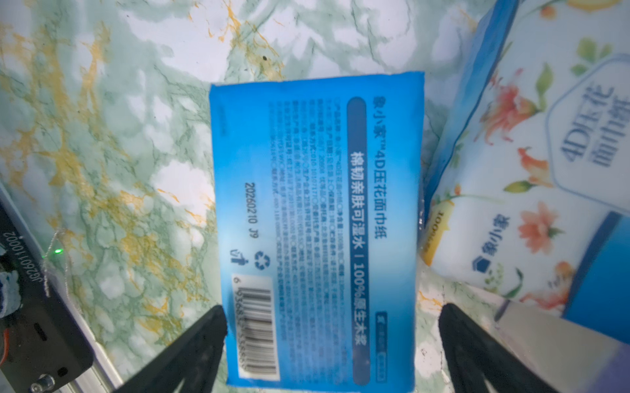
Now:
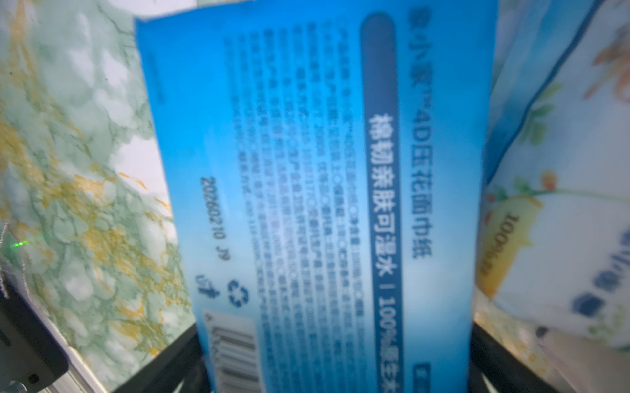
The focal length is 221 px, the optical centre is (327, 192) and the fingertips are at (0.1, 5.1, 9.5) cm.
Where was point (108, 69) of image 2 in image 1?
[157, 110]
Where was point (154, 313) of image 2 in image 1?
[176, 309]
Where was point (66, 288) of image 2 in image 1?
[100, 288]
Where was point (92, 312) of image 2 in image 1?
[121, 309]
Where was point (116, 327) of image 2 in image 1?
[141, 322]
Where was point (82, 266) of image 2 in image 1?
[117, 268]
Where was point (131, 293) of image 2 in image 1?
[157, 291]
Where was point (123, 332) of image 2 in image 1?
[146, 327]
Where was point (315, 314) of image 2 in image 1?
[313, 273]
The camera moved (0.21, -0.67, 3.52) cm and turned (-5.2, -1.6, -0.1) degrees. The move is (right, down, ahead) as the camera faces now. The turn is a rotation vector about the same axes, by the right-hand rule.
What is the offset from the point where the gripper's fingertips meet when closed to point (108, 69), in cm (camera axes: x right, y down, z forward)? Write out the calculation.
In image 1: (157, 110)
Lens distortion: small
Without the rotation = (157, 110) rotated by (5.2, 1.6, 0.1) degrees = (160, 88)
Disparity in x = 160 − 108 = 52 px
Pixels from centre = 160 − 327 = -167 px
Depth = (focal length × move right − pixels from centre × move ahead) / disparity = (221 × 0.21 − (-167) × 3.52) / 52 = (46.41 − (-587.84)) / 52 = 634.25 / 52 = 12.2 cm
Right of the camera ≈ -12.2 cm
Down from the camera ≈ -6.4 cm
Offset = (right, down, depth) − fingertips = (-12.2, -6.4, 12.2) − (0.1, 5.1, 9.5) = (-12.3, -11.5, 2.7) cm
Is that point where the fingertips would close? no
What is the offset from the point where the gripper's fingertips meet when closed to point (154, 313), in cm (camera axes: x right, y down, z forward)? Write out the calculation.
In image 1: (176, 309)
Lens distortion: small
Without the rotation = (176, 309) rotated by (5.2, 1.6, 0.1) degrees = (191, 282)
Disparity in x = 191 − 154 = 37 px
Pixels from centre = 191 − 327 = -136 px
Depth = (focal length × move right − pixels from centre × move ahead) / disparity = (221 × 0.21 − (-136) × 3.52) / 37 = (46.41 − (-478.72)) / 37 = 525.13 / 37 = 14.2 cm
Right of the camera ≈ -11.2 cm
Down from the camera ≈ 7.3 cm
Offset = (right, down, depth) − fingertips = (-11.2, 7.3, 14.2) − (0.1, 5.1, 9.5) = (-11.3, 2.2, 4.7) cm
Is that point where the fingertips would close? no
